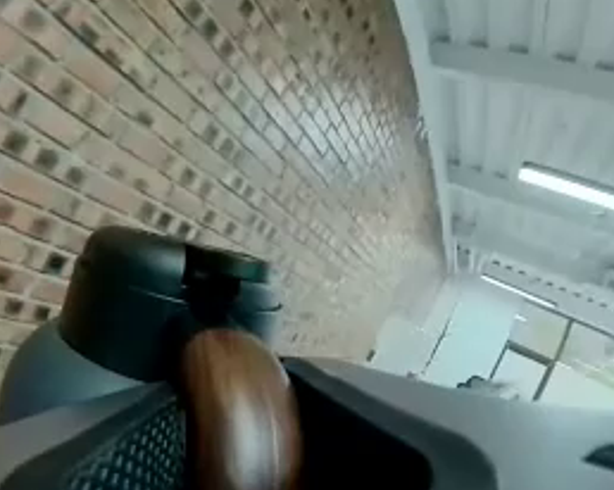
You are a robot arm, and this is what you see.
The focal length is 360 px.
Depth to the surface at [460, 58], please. 201.1 cm.
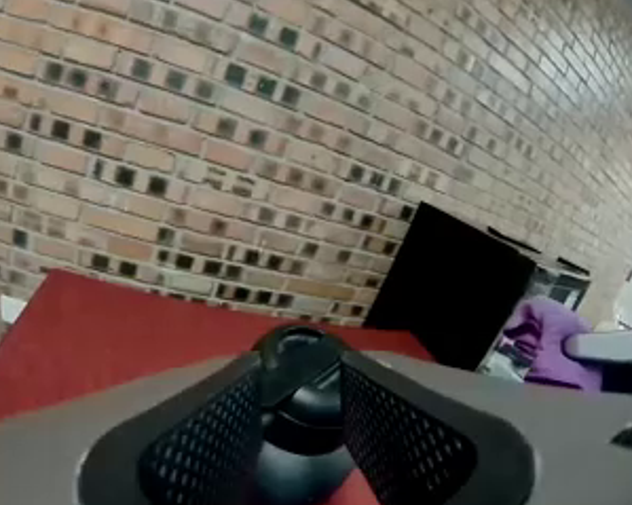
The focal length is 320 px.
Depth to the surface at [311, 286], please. 95.7 cm.
